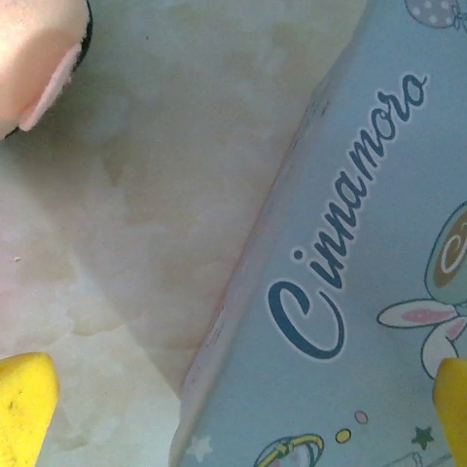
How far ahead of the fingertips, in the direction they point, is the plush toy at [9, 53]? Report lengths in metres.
0.044
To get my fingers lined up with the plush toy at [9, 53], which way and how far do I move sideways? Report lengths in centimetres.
left: 6.4
